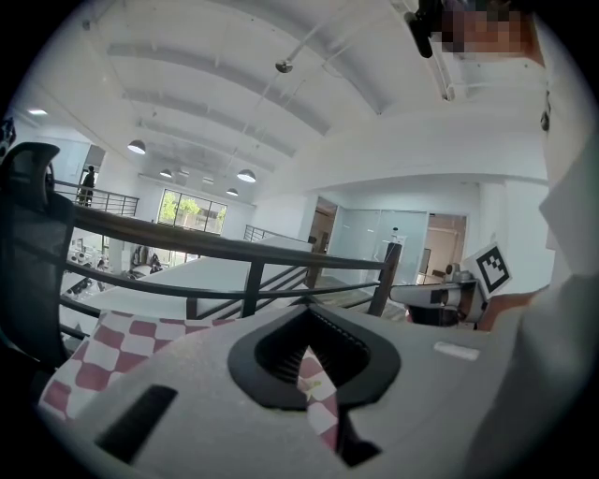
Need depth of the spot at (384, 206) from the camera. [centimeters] 352.5
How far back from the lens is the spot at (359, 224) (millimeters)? 4247
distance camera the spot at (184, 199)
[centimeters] 454.5
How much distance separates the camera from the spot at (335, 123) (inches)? 107.8
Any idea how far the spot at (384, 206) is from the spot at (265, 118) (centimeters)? 387.8
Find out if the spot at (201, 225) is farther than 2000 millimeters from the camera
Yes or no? Yes.
